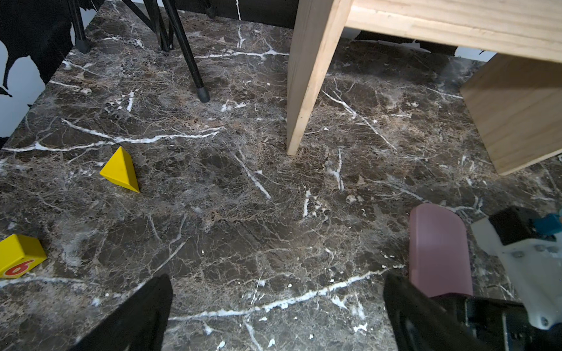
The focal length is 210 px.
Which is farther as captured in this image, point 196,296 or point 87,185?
point 87,185

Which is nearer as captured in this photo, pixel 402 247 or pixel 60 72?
pixel 402 247

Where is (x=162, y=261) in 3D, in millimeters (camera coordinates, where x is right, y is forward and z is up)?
(-141, 260, -96)

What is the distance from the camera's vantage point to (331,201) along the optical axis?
1.047 ft

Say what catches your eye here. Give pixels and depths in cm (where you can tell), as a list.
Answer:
- yellow wedge [120,171]: 26.6 cm
- yellow cube [12,255]

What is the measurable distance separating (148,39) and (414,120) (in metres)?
0.53

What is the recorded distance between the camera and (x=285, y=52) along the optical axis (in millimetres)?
436

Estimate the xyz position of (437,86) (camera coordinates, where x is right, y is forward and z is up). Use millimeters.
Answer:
(339, 455, 182)

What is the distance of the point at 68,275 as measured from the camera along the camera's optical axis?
243mm

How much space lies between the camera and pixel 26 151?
11.38 inches

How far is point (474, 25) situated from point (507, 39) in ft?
0.11

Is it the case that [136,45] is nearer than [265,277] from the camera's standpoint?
No

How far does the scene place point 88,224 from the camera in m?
0.27

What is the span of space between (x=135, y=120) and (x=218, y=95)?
13.2 cm

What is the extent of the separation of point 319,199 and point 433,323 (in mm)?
250

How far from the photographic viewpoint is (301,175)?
330 mm

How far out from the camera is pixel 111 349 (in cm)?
6.7

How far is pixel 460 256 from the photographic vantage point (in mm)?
290
